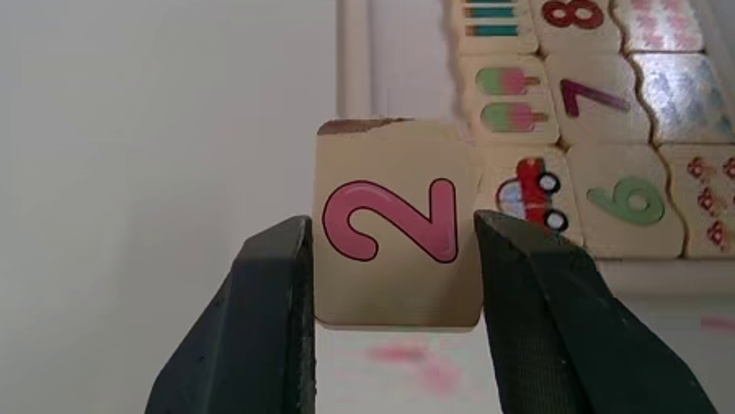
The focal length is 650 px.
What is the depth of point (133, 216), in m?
0.191
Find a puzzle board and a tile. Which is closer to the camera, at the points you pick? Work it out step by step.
Puzzle board: pixel (575, 56), depth: about 21.5 cm
Tile: pixel (631, 220), depth: about 18.4 cm
Depths: 18.4 < 21.5
Answer: tile
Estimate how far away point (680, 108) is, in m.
0.204
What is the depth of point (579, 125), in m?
0.200
